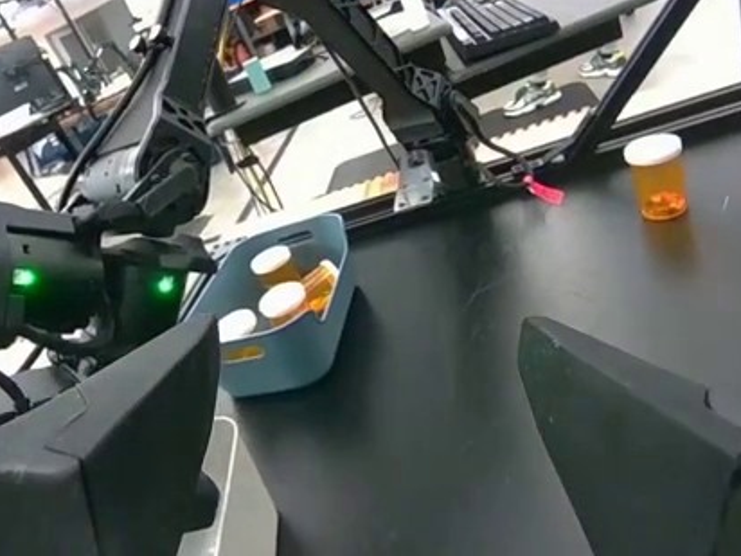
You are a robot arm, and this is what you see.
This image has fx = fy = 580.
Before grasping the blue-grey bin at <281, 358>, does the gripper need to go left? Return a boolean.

true

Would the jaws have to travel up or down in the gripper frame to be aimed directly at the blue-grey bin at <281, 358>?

down

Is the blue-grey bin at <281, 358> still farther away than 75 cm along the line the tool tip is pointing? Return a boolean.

false

